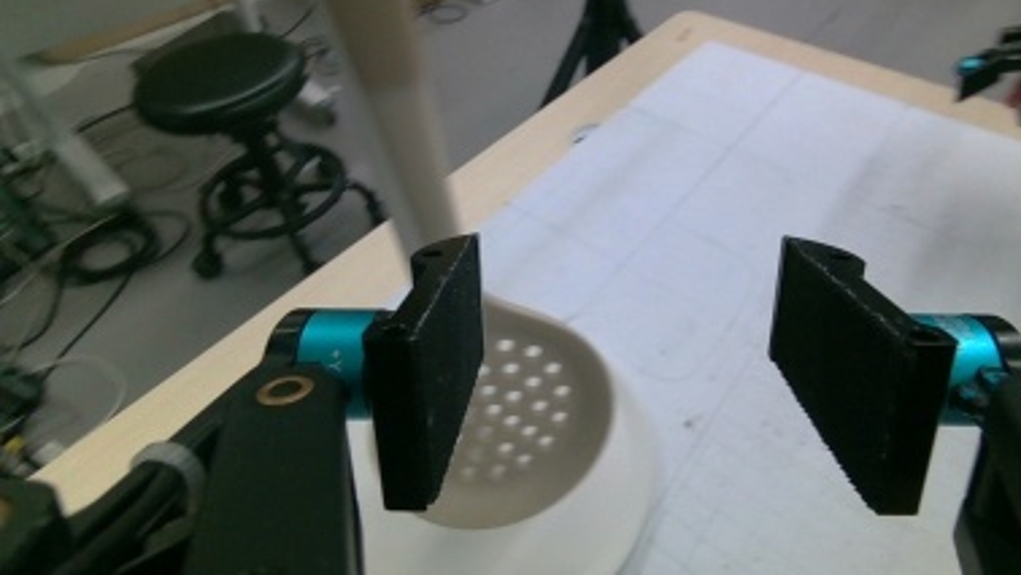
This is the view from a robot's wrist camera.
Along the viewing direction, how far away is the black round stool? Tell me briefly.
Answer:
Roughly 41.7 inches.
